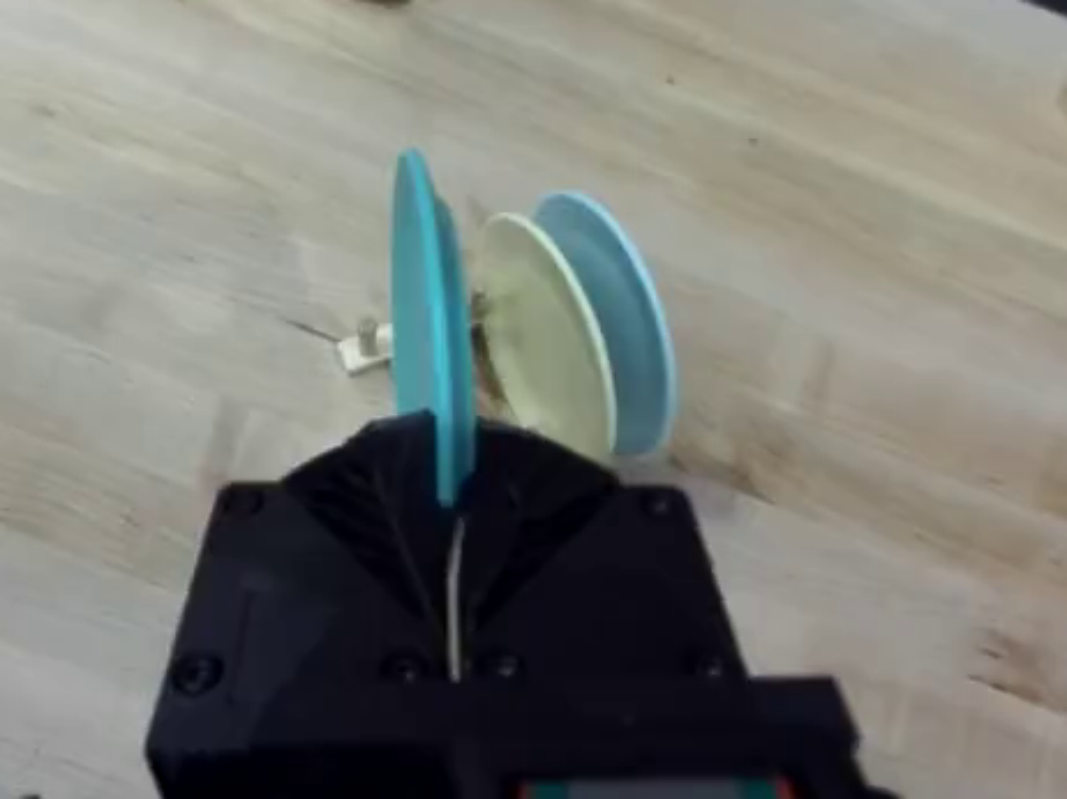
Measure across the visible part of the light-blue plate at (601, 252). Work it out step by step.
True size ≈ 10.3 cm
Opposite edges: (573, 192), (661, 445)
Size in pixels = √((661 − 573)² + (445 − 192)²) = 268 px
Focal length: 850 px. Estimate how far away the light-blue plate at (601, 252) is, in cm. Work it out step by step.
Distance = focal length × true size / size in pixels = 850 × 10.3 / 268 = 32.7 cm
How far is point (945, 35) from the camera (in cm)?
46.1
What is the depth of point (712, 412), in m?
0.417
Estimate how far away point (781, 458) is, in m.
0.415
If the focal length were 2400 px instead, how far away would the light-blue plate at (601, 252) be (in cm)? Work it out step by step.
Distance = focal length × true size / size in pixels = 2400 × 10.3 / 268 = 92.2 cm
